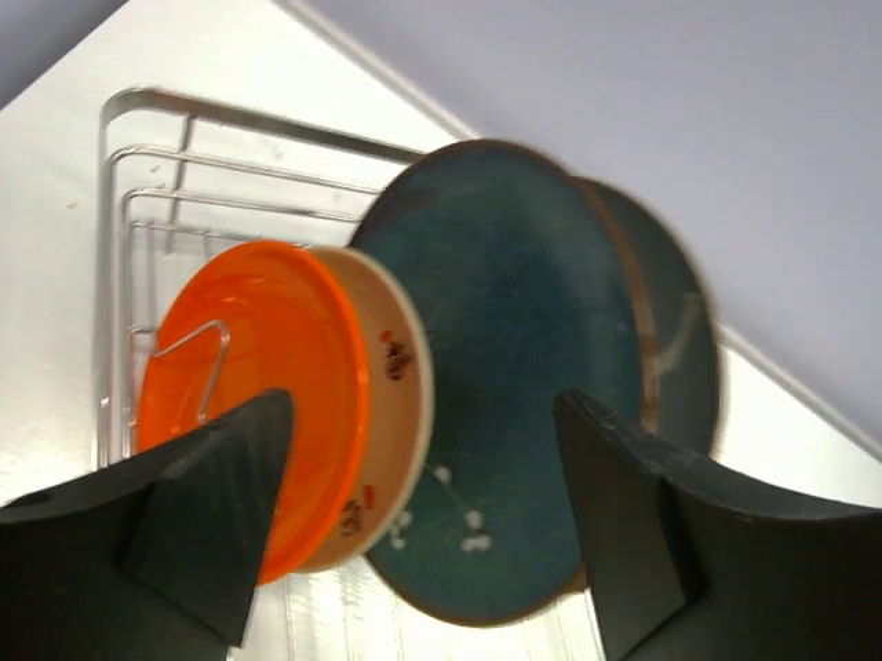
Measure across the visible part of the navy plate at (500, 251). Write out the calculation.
Actual size ≈ 19.2 cm
Opposite edges: (487, 141), (513, 618)
Size in the image = sqrt((513 - 487)^2 + (618 - 141)^2) = 478 px
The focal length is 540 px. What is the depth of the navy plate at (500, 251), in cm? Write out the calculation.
Depth = focal length * actual size / size in the image = 540 * 19.2 / 478 = 21.7 cm
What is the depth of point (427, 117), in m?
0.503
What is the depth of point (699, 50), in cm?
41.4
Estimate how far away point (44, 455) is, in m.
0.255
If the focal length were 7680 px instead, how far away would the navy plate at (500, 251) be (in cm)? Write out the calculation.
Depth = focal length * actual size / size in the image = 7680 * 19.2 / 478 = 308.5 cm
